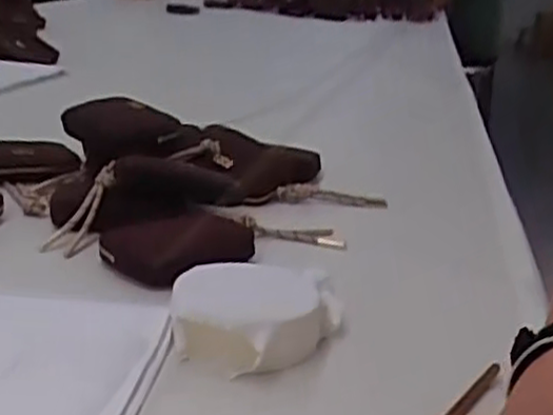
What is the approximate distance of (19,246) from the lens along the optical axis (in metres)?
0.65

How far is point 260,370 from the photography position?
0.47 m

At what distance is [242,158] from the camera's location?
872 mm

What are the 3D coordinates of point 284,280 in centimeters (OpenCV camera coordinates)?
(0.6, 5.6, 60.3)

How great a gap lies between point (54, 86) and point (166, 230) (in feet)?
2.88

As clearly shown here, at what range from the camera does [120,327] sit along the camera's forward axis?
0.51 meters

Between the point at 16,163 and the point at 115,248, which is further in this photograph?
the point at 16,163

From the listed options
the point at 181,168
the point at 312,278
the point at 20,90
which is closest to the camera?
the point at 312,278

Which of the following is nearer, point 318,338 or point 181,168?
point 318,338

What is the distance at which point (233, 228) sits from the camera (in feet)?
2.23

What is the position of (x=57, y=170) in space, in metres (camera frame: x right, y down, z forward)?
(-0.230, -0.039, 0.809)

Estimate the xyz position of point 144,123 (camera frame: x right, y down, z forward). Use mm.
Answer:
(-132, -84, 778)

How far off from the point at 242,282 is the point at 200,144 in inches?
10.68

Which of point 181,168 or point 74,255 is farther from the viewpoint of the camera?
point 181,168

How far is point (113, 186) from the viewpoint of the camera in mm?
695

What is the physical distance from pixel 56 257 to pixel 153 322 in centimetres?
18.2

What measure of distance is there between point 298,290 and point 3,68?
3.431 feet

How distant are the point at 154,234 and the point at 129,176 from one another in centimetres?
7.3

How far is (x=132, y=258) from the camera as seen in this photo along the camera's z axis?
2.152 ft

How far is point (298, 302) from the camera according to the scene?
2.049 ft

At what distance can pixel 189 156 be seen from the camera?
0.80 metres

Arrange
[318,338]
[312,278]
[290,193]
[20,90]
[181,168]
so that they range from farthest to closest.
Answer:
[20,90]
[290,193]
[181,168]
[312,278]
[318,338]

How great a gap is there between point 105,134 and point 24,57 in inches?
33.42
